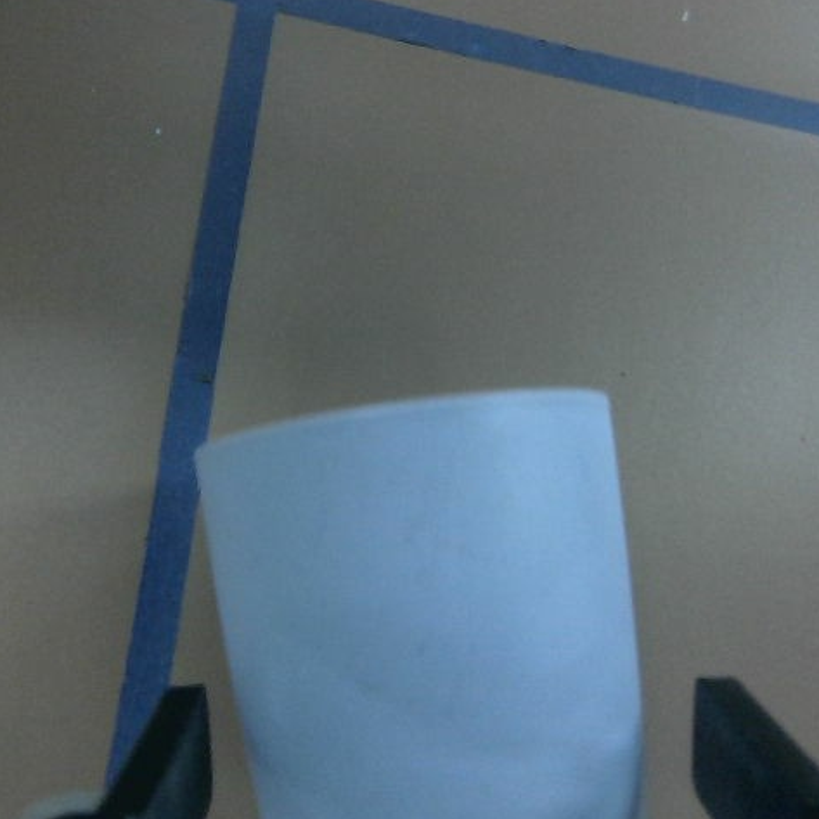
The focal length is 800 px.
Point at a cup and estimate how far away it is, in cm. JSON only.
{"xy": [419, 556], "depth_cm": 12.4}
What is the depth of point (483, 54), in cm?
20.2
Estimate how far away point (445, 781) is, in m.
0.122
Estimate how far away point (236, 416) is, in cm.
18.1
